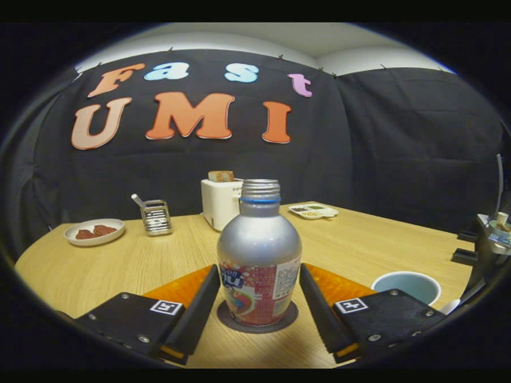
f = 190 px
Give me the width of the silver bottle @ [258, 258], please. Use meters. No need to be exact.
0.06

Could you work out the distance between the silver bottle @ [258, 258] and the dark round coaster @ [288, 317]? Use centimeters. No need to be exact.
11

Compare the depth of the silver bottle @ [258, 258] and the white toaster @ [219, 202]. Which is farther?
white toaster

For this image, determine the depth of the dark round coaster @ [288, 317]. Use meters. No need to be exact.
0.16

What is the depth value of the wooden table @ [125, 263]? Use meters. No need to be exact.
0.26

